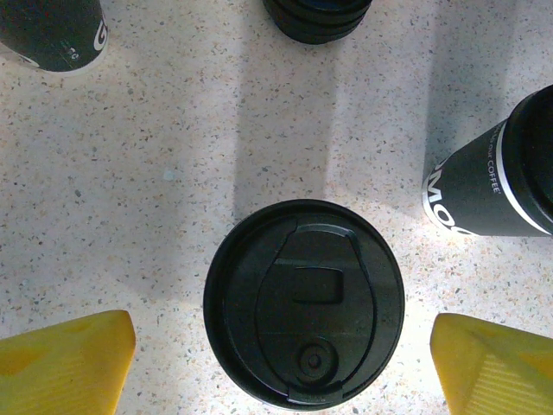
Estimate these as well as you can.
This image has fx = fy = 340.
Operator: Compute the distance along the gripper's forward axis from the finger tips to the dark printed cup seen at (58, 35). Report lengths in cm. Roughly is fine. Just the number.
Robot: 15
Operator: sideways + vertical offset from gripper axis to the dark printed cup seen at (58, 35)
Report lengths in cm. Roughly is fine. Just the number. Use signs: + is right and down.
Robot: (-13, -7)
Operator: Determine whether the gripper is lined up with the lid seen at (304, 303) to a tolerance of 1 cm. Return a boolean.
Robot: false
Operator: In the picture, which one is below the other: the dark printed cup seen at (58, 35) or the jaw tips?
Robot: the jaw tips
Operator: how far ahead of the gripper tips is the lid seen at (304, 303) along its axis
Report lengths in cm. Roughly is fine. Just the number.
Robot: 3
